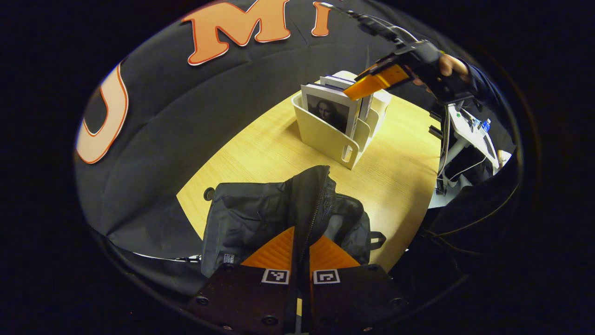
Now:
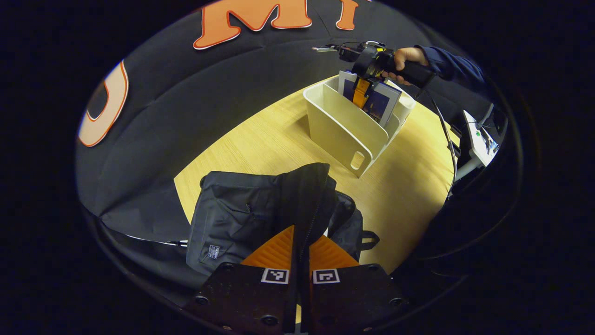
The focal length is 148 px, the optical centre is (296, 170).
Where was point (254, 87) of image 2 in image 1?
[244, 100]
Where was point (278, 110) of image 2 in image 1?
[268, 120]
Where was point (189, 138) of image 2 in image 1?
[189, 153]
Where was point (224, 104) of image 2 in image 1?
[218, 118]
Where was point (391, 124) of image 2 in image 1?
[371, 118]
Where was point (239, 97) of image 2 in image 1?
[232, 110]
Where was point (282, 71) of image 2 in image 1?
[267, 84]
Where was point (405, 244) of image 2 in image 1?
[409, 224]
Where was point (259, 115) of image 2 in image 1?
[251, 126]
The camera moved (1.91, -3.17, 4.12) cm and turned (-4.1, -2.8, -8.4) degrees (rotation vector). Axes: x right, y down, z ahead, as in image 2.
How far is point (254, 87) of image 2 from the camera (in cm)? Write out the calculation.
Same point in image 1: (244, 100)
Lens distortion: too large to triangulate
Depth by eye ≈ 42.8 cm
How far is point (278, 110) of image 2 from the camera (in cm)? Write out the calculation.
Same point in image 1: (268, 120)
Lens distortion: too large to triangulate
Depth by eye ≈ 56.3 cm
